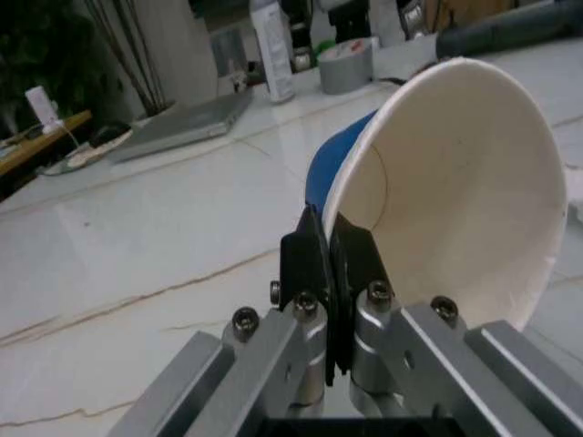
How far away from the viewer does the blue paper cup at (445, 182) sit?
Roughly 15.7 cm from the viewpoint.
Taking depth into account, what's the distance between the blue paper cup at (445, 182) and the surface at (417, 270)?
It comes to 4.1 cm.
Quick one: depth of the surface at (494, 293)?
That's 15.3 cm.
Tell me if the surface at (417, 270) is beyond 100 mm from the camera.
yes
